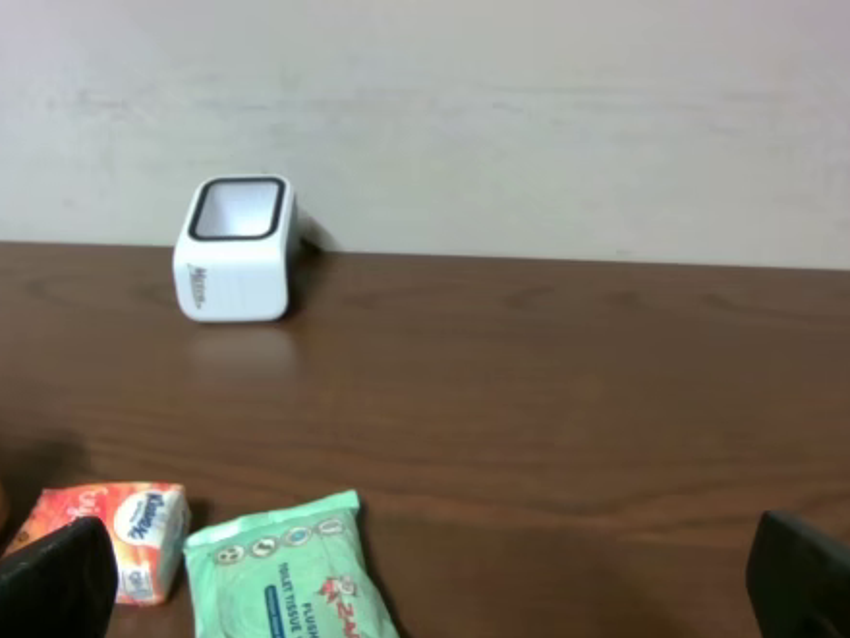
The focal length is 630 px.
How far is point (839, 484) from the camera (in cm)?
34.2
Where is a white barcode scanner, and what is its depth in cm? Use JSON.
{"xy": [234, 250], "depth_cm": 47.7}
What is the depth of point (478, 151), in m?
0.559
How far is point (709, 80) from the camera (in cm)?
50.6
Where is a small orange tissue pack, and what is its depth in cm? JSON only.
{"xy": [141, 511], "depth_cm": 28.6}
